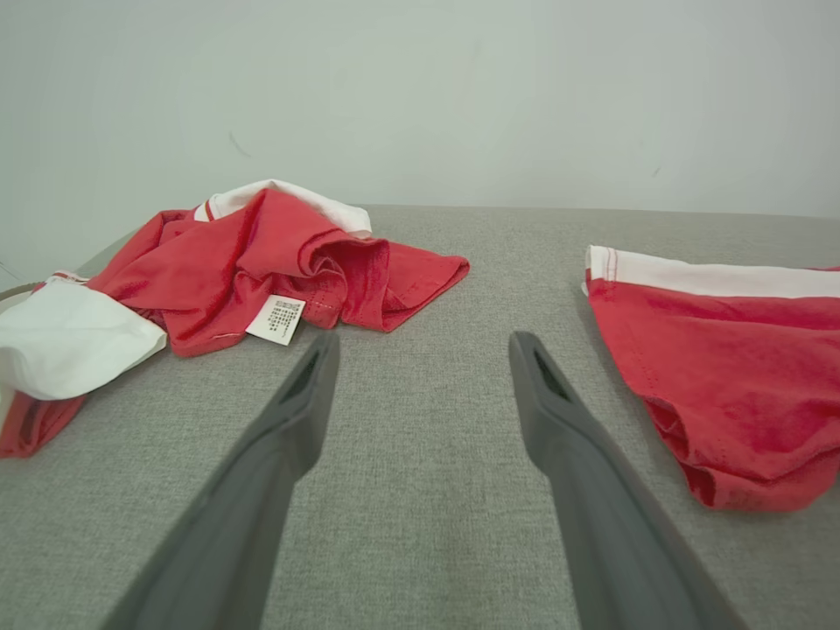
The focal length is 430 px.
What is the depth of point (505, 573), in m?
0.142
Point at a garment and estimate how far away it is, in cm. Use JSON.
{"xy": [195, 272], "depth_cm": 22.9}
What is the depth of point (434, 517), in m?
0.156
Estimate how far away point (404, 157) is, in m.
0.550
